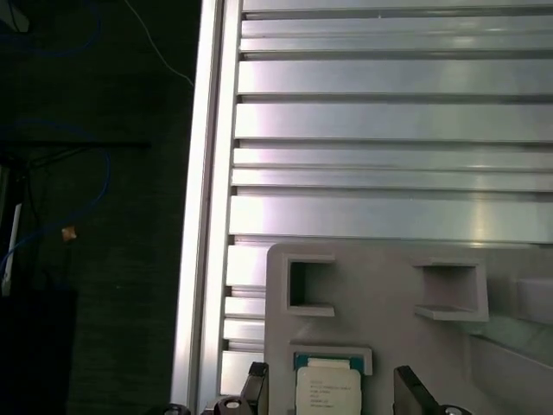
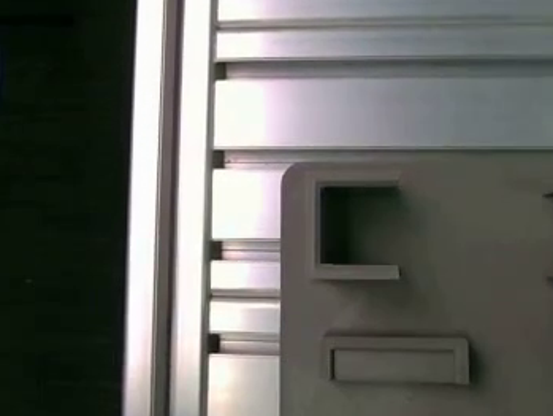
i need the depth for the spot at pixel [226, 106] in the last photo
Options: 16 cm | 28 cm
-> 28 cm
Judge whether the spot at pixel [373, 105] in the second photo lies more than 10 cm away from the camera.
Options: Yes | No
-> Yes
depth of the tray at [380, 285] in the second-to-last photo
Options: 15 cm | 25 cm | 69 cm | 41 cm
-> 25 cm
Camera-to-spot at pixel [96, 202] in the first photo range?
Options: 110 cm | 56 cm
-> 110 cm
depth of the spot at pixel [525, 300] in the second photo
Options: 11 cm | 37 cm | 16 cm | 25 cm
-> 25 cm
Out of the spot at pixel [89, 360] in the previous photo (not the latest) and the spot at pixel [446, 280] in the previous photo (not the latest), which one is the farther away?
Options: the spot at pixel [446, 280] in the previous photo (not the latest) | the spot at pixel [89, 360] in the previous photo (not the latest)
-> the spot at pixel [89, 360] in the previous photo (not the latest)
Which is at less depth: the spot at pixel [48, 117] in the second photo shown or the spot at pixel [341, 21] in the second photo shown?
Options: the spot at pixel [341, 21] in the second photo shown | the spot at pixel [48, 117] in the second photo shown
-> the spot at pixel [341, 21] in the second photo shown
